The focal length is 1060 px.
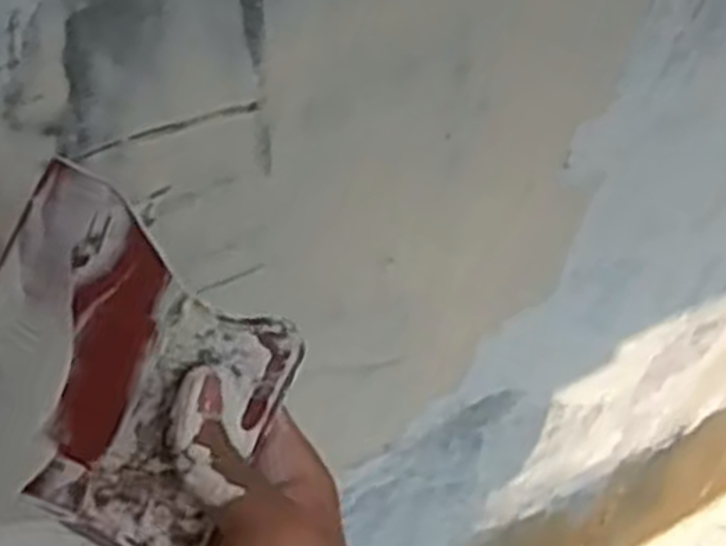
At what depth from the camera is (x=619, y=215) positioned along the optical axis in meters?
0.72

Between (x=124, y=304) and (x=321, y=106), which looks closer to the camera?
(x=124, y=304)

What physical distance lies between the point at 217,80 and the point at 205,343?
0.12m

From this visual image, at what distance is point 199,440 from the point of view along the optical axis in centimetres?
32.7

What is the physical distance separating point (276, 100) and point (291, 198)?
67 mm

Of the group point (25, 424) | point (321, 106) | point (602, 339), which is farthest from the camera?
point (602, 339)

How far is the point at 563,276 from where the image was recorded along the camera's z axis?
0.74 metres

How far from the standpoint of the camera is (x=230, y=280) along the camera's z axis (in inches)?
20.70

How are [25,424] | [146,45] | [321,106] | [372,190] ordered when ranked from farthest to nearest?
[372,190], [321,106], [146,45], [25,424]

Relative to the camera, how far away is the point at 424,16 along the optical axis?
1.483ft

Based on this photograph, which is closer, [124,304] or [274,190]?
[124,304]

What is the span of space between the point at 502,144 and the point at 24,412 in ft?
1.00

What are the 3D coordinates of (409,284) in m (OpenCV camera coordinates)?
(0.027, 0.007, 0.626)

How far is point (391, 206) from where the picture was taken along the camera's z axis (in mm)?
554

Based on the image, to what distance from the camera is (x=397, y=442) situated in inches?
31.69

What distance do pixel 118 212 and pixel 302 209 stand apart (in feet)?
0.56

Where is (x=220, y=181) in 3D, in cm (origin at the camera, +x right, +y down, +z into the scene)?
(-6.3, -4.0, 46.7)

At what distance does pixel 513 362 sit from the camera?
807mm

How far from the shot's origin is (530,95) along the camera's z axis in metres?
0.54

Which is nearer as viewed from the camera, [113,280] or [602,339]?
[113,280]

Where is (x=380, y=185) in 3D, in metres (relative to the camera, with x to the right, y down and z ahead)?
(0.009, -0.044, 0.534)

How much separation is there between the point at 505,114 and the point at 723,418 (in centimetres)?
87.0

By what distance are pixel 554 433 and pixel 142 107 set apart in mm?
673
